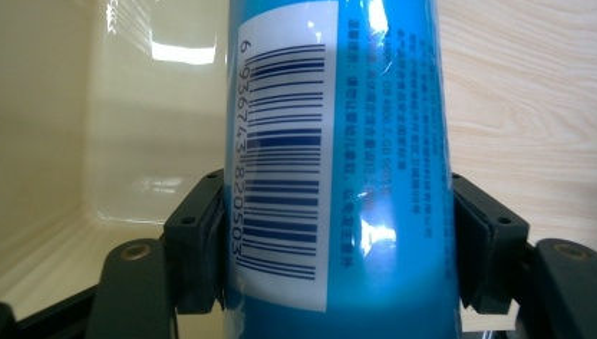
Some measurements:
[INFO] further back: point (129, 48) or the blue bottle at (339, 170): point (129, 48)
[INFO] point (300, 142) distance from lens: 65 mm
[INFO] depth at point (112, 266): 61 mm
[INFO] front-most of point (122, 167), point (195, 283): point (195, 283)
[INFO] depth order point (171, 53) vs point (300, 85) - farther: point (171, 53)
